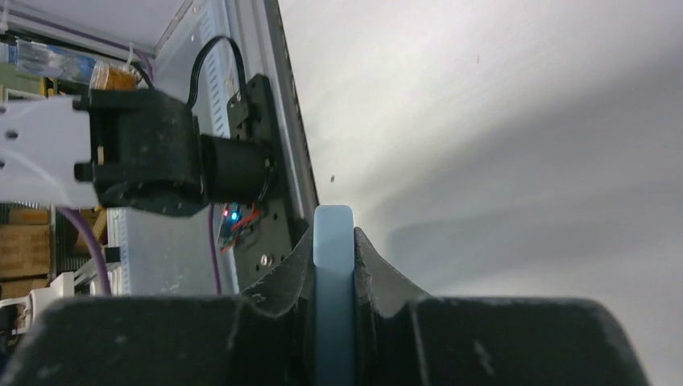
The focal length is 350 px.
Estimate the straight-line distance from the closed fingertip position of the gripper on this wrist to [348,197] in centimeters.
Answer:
12.8

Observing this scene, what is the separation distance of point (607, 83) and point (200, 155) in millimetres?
265

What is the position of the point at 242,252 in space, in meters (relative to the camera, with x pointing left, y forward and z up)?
(0.098, 0.352, -0.059)

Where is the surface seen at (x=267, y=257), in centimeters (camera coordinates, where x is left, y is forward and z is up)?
(6.6, 31.9, -5.8)

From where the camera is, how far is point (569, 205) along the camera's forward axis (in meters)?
0.175

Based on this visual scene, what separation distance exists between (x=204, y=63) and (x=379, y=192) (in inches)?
12.93

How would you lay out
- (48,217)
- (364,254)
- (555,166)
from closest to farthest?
1. (364,254)
2. (555,166)
3. (48,217)

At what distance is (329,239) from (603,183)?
142mm

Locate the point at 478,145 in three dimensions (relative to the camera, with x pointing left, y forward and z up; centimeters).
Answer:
(-8.3, 20.8, 2.9)

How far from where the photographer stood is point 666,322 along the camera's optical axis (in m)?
0.150

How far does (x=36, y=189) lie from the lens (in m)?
0.208

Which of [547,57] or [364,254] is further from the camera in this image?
[547,57]

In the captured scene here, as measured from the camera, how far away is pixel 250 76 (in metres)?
0.373

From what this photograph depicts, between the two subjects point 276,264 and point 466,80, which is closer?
point 466,80

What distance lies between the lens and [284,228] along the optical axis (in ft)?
1.005

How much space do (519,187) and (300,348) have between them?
0.170m

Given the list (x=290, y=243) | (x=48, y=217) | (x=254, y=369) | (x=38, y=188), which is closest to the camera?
(x=254, y=369)

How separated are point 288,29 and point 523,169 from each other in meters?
0.256

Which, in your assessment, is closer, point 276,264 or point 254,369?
point 254,369

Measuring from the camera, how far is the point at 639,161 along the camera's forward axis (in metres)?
0.157

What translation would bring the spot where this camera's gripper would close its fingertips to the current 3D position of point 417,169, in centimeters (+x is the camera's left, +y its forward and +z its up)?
(-5.4, 8.5, 3.4)

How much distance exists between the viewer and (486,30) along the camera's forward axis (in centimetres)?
20.6

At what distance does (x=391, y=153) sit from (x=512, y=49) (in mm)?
97

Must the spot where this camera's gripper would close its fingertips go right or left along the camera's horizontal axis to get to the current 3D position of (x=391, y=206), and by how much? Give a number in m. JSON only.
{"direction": "right", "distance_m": 0.039}

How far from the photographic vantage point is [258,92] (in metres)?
0.350

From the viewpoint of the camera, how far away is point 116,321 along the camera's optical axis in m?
0.033

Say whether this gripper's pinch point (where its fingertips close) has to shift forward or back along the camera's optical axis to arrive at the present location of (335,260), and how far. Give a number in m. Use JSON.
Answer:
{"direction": "back", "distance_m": 0.042}
